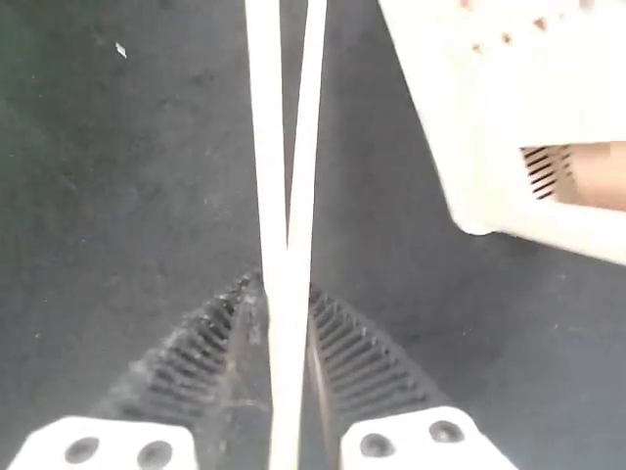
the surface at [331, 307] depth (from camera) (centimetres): 11
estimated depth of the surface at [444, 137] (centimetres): 20
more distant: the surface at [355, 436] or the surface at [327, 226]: surface at [327, 226]
